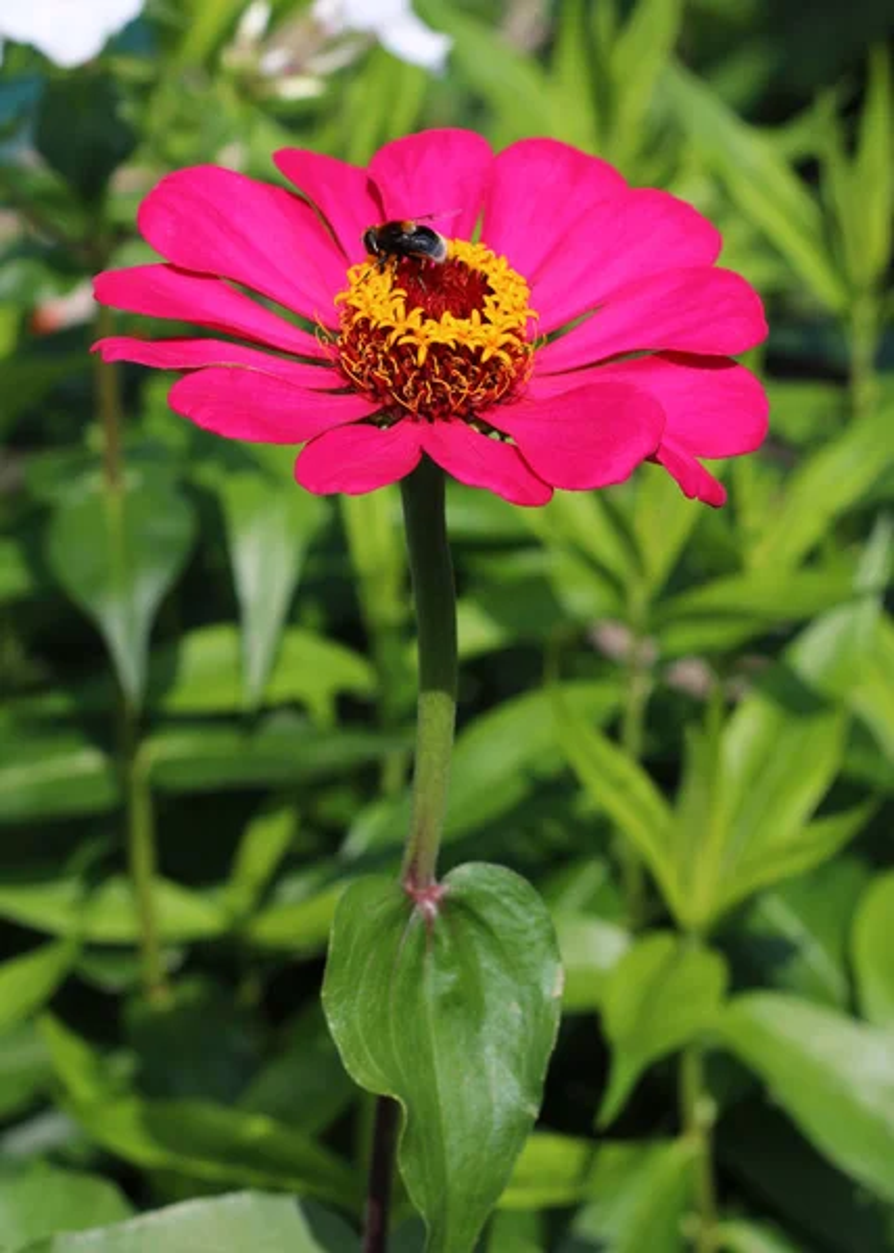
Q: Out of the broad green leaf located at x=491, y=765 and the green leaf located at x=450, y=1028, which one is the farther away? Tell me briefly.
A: It would be the broad green leaf.
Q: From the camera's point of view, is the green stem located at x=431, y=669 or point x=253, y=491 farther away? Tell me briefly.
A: Point x=253, y=491 is more distant.
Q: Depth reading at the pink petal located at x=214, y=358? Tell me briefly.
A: Close to 12.0 inches.
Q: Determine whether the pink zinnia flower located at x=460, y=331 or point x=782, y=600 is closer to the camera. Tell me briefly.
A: The pink zinnia flower located at x=460, y=331 is nearer.
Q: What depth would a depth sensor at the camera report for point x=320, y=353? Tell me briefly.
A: The camera is 12.7 inches from point x=320, y=353.
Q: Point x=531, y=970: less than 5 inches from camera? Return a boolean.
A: False
